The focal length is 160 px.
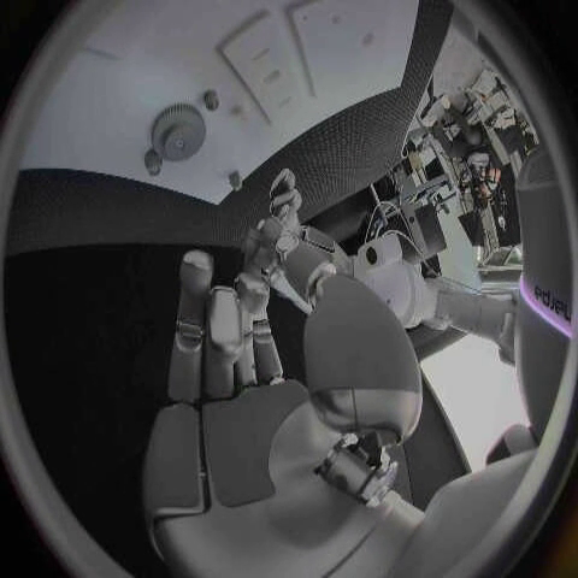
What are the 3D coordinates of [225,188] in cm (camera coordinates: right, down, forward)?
(-10.7, -14.7, 26.7)

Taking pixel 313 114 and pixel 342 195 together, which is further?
pixel 342 195

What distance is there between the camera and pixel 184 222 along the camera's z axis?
0.299 metres

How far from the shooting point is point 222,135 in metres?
0.166

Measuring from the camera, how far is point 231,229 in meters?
0.451

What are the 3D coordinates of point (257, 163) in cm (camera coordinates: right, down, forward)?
(-4.7, -17.3, 24.7)

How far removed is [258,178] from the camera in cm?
29.4

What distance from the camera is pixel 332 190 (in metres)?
0.493

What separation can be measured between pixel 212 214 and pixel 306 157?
226mm

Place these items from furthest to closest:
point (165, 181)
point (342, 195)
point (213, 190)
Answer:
point (342, 195) → point (213, 190) → point (165, 181)

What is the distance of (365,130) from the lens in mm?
251

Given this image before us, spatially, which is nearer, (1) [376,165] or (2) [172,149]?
(2) [172,149]

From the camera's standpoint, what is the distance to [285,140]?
22.4 centimetres

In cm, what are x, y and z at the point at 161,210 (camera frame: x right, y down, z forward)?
(-21.6, -11.1, 22.8)

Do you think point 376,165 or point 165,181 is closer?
point 165,181

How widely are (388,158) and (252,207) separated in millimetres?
432

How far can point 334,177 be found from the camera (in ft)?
1.346

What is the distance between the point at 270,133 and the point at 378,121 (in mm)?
227

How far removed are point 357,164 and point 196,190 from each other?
1.328 ft

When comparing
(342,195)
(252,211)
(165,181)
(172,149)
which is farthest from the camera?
(342,195)

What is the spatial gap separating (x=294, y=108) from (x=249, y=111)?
0.062 meters

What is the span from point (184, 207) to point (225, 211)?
10.5cm

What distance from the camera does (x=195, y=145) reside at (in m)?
0.141
